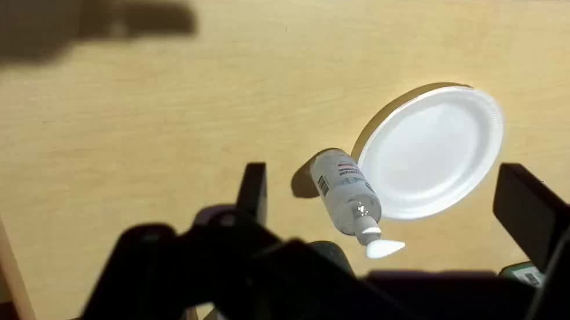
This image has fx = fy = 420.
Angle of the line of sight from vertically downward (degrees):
39°
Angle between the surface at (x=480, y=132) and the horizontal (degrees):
20°
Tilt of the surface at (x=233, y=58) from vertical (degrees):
90°
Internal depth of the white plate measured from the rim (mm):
15 mm
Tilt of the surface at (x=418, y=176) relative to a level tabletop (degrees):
3°
